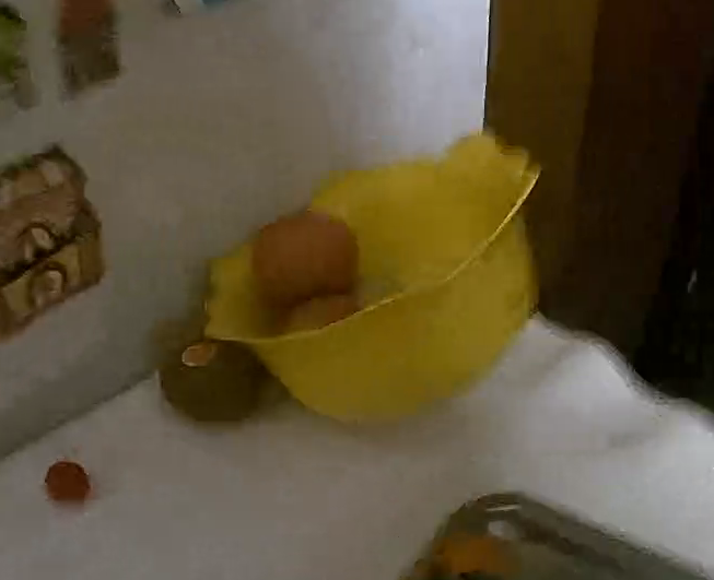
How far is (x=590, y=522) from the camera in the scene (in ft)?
1.445

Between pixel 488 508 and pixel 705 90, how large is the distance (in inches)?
16.89

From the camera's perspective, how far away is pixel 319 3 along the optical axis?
0.517 meters

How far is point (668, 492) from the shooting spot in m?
0.470

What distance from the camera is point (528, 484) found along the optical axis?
1.571 feet

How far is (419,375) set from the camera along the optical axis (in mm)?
437

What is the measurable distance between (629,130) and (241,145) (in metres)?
0.285

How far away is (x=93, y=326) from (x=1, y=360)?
65mm

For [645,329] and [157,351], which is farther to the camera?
[645,329]

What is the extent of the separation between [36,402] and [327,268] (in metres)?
0.206

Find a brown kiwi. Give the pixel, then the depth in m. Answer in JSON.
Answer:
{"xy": [211, 378], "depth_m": 0.492}

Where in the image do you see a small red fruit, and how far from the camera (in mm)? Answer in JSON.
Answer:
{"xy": [69, 482], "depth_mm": 458}

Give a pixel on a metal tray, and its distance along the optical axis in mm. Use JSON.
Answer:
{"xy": [610, 569], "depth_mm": 417}

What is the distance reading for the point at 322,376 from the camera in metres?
0.439

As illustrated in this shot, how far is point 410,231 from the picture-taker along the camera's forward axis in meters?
0.562

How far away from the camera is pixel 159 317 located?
0.538 metres

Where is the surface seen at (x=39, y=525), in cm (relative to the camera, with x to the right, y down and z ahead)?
(-18.5, 13.9, 44.2)

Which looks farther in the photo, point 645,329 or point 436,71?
point 645,329

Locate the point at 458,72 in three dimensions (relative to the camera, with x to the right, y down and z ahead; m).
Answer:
(0.079, -0.161, 0.592)

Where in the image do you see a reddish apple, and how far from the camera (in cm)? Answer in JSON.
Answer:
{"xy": [304, 258], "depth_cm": 51.0}

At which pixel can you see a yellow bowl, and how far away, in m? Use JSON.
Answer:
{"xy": [402, 329], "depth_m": 0.413}
